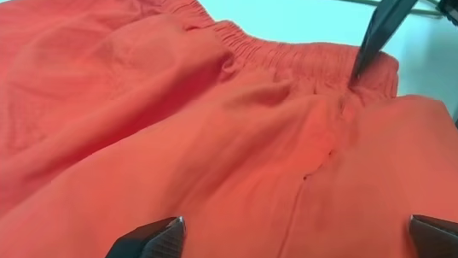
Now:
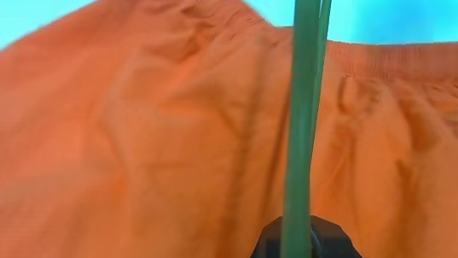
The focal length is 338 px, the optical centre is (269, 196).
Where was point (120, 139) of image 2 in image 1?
[114, 54]
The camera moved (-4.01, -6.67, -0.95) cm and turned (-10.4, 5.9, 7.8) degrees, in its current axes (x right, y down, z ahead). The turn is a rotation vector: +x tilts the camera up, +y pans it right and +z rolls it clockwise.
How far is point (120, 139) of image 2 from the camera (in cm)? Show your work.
In image 1: (114, 54)
Lens distortion: small
With the camera's turn undone = (114, 54) rotated by (10.4, -5.9, -7.8) degrees = (25, -7)
Disparity in y = -7 - 139 = -146 px
Pixels from centre = -7 - 196 = -203 px
Depth = (focal length · move down - pixels from centre · move ahead) / disparity = (338 · (-6.67) - (-203) · (-0.95)) / (-146) = (-2254.46 - 192.85) / (-146) = -2447.31 / (-146) = 16.8 cm
